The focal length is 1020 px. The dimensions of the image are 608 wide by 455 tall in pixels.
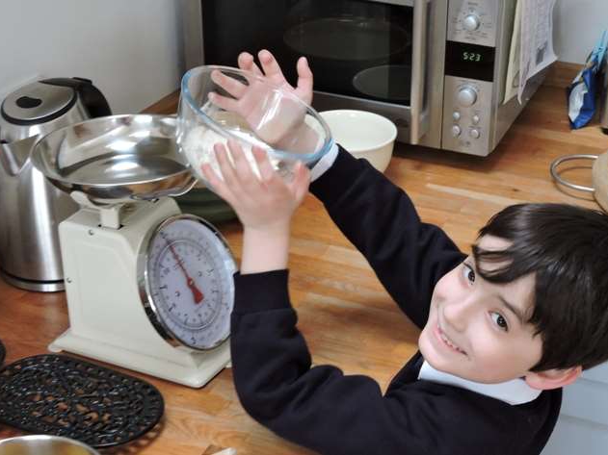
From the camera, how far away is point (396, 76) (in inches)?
65.3

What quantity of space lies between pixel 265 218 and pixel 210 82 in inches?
9.6

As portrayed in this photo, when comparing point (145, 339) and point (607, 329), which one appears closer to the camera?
point (607, 329)

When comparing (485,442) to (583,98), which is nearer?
(485,442)

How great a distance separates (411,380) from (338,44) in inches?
28.6

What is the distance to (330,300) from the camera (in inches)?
54.1

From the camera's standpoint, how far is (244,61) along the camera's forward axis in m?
1.24

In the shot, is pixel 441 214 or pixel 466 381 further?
pixel 441 214

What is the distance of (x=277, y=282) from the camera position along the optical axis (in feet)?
3.39

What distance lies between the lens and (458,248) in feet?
4.42

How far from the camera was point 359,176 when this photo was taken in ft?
4.18

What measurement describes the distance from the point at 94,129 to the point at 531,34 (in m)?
0.77

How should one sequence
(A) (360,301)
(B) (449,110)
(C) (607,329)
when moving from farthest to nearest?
(B) (449,110) → (A) (360,301) → (C) (607,329)

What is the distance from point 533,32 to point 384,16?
27 cm

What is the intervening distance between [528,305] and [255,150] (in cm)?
29

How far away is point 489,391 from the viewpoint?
1043 mm

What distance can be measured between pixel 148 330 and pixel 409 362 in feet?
1.00

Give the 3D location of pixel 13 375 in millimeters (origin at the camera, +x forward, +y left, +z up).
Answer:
(1191, 338, -172)

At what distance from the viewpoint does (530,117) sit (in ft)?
6.12

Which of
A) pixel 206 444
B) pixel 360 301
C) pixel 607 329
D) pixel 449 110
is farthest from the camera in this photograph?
pixel 449 110

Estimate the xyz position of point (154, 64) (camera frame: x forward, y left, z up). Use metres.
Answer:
(1.84, 0.27, 0.29)

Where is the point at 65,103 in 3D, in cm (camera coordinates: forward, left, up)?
(137, 32, 17)

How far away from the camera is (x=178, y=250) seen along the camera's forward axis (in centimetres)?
120
